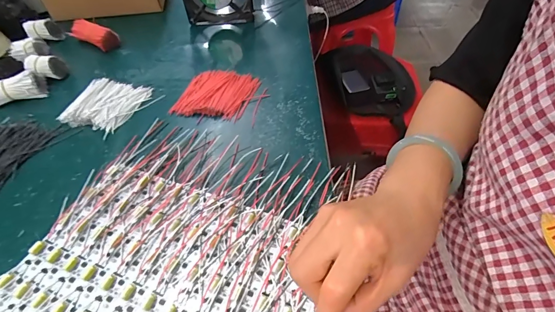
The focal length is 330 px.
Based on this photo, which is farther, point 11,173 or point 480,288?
point 11,173

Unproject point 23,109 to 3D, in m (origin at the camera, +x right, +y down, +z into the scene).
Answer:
(-0.361, -0.066, 0.467)

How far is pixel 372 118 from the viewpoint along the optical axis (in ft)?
2.47

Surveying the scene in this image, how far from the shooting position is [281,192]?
0.35m

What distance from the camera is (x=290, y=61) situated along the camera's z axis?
1.695ft

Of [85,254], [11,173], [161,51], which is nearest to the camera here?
[85,254]

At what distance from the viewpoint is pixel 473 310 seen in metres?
0.30

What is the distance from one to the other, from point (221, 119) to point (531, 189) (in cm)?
33.6

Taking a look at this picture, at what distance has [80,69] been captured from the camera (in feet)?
1.71

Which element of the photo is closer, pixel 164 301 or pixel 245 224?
pixel 164 301

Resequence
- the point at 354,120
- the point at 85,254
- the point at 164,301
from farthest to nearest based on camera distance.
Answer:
the point at 354,120, the point at 85,254, the point at 164,301

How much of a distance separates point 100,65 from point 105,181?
10.00 inches

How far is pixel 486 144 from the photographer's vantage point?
9.82 inches

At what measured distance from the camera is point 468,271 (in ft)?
0.98

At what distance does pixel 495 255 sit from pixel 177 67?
0.48 metres

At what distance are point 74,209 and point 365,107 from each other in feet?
2.07

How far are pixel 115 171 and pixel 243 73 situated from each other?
230 mm

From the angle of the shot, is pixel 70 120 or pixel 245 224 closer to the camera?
pixel 245 224

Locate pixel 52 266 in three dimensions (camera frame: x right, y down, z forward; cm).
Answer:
(-20.9, 10.3, 30.7)

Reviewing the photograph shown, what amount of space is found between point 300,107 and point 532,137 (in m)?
0.28

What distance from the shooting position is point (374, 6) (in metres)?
1.14

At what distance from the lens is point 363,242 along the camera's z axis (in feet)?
0.69

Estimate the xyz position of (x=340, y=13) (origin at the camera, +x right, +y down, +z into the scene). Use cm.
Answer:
(21.5, -48.9, 112.6)
